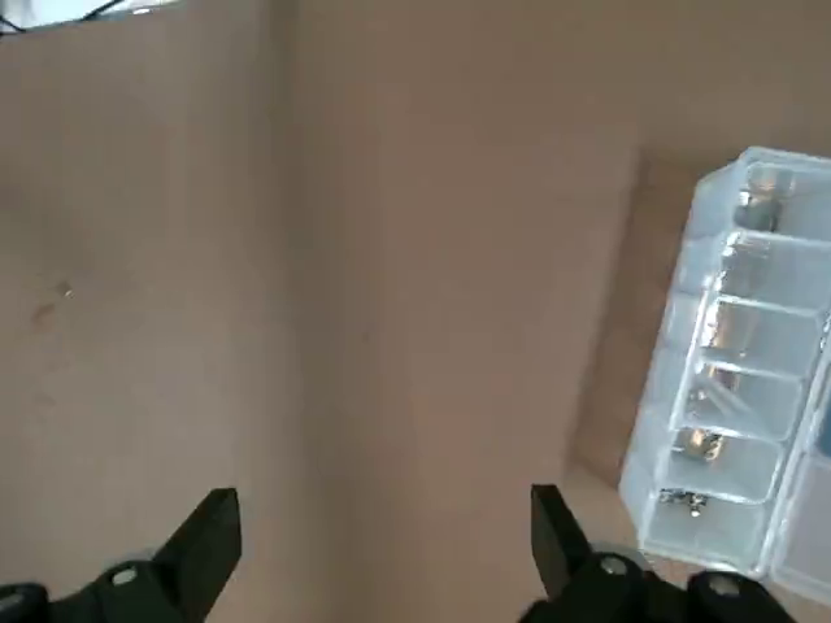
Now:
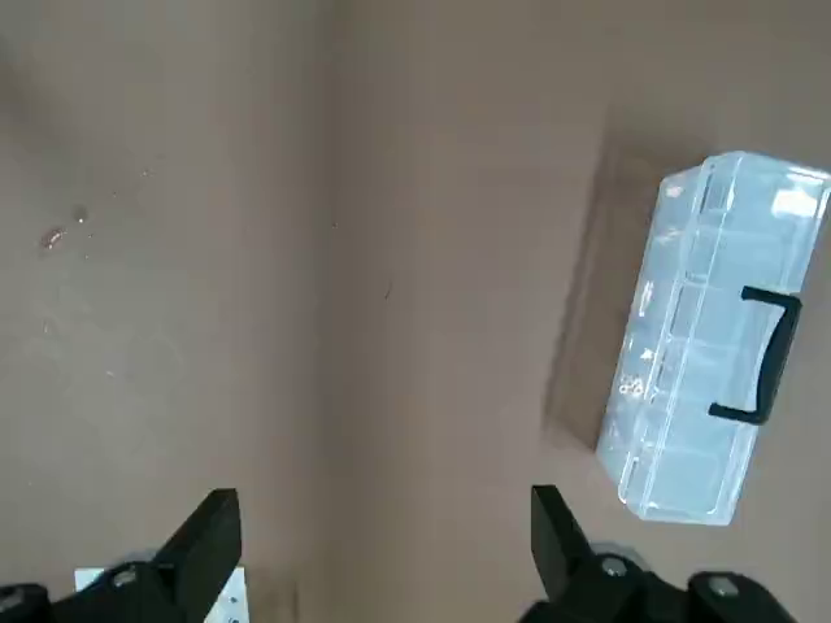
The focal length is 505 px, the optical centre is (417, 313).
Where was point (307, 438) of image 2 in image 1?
[300, 496]
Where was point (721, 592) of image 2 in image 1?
on the gripper
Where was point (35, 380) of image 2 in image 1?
[36, 455]
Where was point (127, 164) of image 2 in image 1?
[100, 234]
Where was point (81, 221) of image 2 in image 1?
[67, 294]
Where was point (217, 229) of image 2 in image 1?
[189, 288]
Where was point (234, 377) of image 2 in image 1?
[221, 437]
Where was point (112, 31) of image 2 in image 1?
[76, 110]
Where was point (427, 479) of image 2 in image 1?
[432, 533]
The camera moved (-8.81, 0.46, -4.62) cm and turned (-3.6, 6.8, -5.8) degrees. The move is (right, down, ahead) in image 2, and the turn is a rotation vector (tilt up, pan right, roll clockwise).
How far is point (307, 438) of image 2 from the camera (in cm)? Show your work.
Same point in image 1: (300, 496)
Lens distortion: small
Corrected for the turn = (300, 496) rotated by (3.6, -6.8, 5.8) degrees = (221, 451)
Disparity in x = 221 - 307 = -86 px
Pixels from centre = 221 - 417 = -196 px
Depth = (focal length * move right - pixels from centre * move ahead) / disparity = (505 * (-8.81) - (-196) * (-4.62)) / (-86) = (-4449.05 - 905.52) / (-86) = -5354.57 / (-86) = 62.3 cm
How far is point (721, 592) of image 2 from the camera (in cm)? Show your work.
Same point in image 1: it moves with the camera, so can't triangulate
Estimated depth: about 8.8 cm
